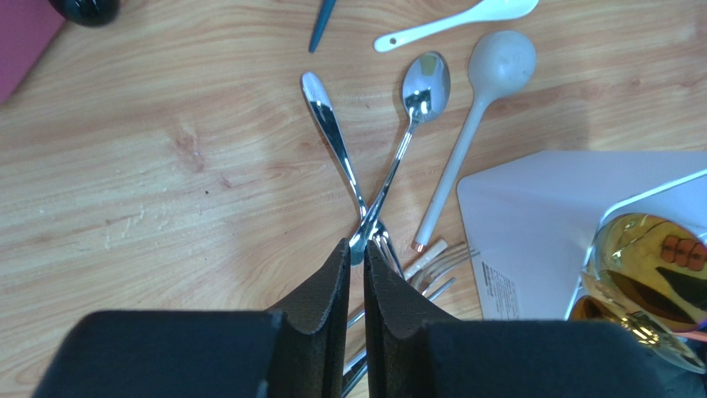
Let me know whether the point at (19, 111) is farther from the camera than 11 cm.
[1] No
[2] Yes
[2]
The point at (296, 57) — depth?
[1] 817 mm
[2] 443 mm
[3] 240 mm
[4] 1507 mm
[3]
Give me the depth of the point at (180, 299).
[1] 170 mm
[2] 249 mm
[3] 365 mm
[2]
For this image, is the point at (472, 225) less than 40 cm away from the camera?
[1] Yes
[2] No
[1]
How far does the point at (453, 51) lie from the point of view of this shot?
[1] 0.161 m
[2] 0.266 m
[2]
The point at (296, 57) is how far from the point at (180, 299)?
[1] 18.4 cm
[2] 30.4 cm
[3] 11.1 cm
[1]
